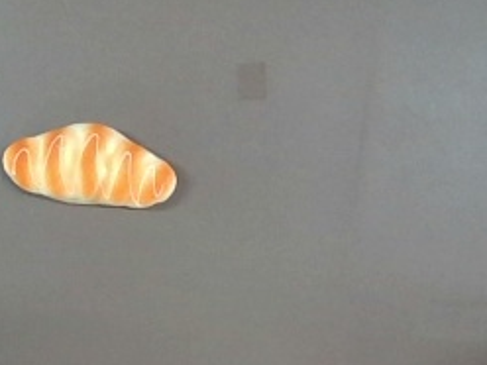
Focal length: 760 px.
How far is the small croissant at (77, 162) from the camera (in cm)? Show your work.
True span ≈ 13.3 cm
Edges: (2, 157), (171, 169)
Span in the image = √((171 − 2)² + (169 − 157)²) = 169 px
Depth = focal length × true span / span in the image = 760 × 13.3 / 169 = 59.8 cm
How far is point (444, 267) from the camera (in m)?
0.628
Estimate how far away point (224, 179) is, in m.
0.621
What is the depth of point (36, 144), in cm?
60.1
